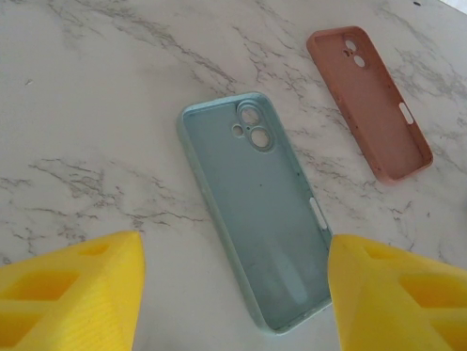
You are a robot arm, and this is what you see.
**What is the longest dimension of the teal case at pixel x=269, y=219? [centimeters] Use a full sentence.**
Along its longest axis, the teal case at pixel x=269, y=219 measures 15.3 centimeters.

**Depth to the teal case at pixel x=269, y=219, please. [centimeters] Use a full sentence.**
Measured from the camera, the teal case at pixel x=269, y=219 is 24.1 centimeters away.

